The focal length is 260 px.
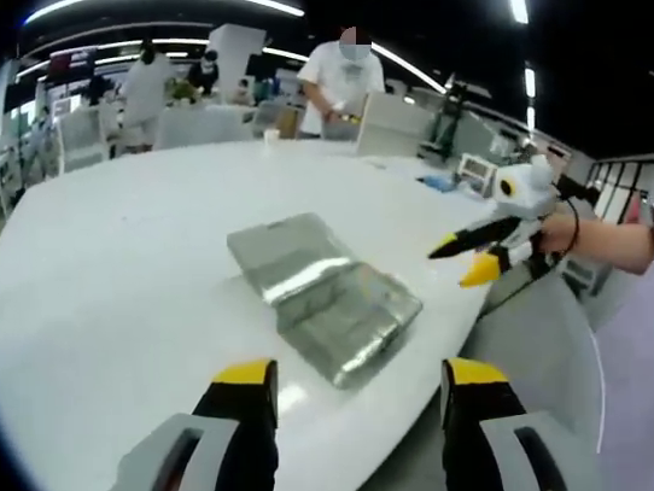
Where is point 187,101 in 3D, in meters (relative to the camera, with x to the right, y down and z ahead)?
(-1.704, -1.691, 2.382)

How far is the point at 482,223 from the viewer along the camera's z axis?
30.8 cm

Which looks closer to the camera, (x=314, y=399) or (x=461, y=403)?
(x=461, y=403)

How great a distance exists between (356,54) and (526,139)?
5.069 metres

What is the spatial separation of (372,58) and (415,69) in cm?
410.9

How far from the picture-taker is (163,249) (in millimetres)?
386

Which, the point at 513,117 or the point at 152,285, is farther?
the point at 513,117

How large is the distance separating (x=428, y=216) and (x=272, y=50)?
18.858ft

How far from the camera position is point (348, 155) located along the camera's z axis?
1.275 meters

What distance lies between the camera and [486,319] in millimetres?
365

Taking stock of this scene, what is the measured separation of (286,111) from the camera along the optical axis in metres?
3.073

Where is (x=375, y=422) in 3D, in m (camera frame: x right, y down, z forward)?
(0.046, 0.184, 0.217)

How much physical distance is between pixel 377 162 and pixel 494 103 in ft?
16.765

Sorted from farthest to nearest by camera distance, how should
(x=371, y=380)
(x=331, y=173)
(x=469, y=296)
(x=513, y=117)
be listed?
1. (x=513, y=117)
2. (x=331, y=173)
3. (x=469, y=296)
4. (x=371, y=380)

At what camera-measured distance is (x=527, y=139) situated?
400.6 cm

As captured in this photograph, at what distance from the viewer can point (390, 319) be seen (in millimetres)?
301

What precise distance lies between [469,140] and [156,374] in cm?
589.5

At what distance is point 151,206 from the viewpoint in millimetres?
493

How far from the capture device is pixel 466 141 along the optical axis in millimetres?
4584

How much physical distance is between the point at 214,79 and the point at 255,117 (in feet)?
5.586

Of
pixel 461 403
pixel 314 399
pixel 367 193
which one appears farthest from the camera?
pixel 367 193

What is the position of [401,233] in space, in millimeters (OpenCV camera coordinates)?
(178, -30, 602)

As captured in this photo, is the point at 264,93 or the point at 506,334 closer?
the point at 506,334
